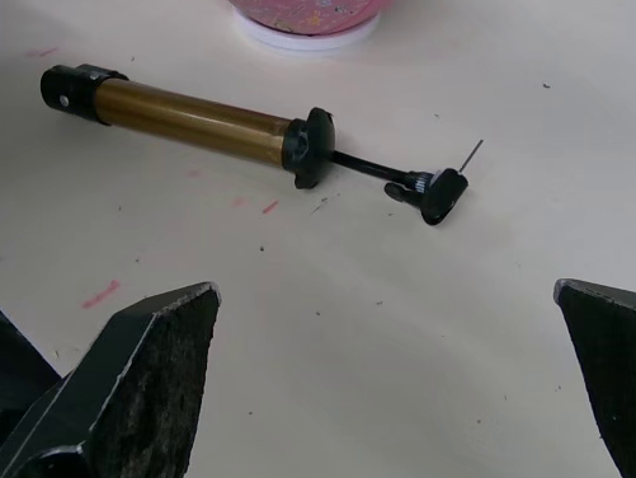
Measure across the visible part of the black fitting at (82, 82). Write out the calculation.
Real size ≈ 3.1 cm
Opposite edges: (73, 113), (88, 65)
Size in the image = √((88 − 73)² + (113 − 65)²) = 50 px
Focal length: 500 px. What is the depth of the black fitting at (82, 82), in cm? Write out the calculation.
Distance from the camera = focal length × real size ÷ size in the image = 500 × 3.1 ÷ 50 = 31.0 cm
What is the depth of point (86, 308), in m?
0.237
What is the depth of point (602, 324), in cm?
8.6
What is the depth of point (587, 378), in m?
0.092
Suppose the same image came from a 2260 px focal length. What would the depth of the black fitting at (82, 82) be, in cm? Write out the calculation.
Distance from the camera = focal length × real size ÷ size in the image = 2260 × 3.1 ÷ 50 = 140.1 cm
